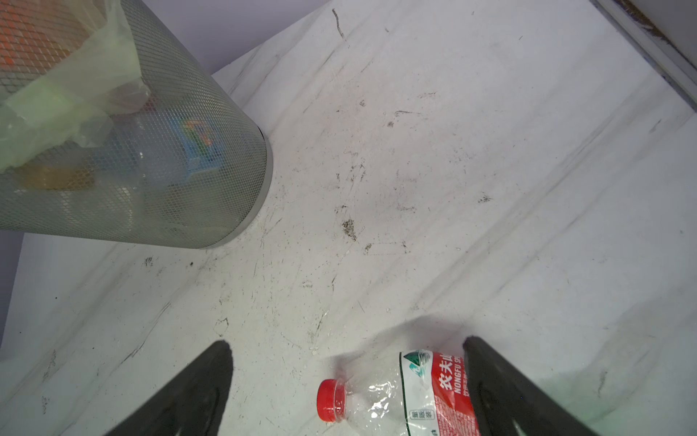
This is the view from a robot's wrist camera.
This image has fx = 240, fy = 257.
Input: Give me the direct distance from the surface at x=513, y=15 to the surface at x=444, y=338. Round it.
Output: Close to 15 in.
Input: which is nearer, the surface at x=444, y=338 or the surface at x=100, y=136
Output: Closer: the surface at x=100, y=136
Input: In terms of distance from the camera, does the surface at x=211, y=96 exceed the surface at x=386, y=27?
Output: nope
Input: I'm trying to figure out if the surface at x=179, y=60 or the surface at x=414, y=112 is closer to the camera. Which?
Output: That's the surface at x=179, y=60.
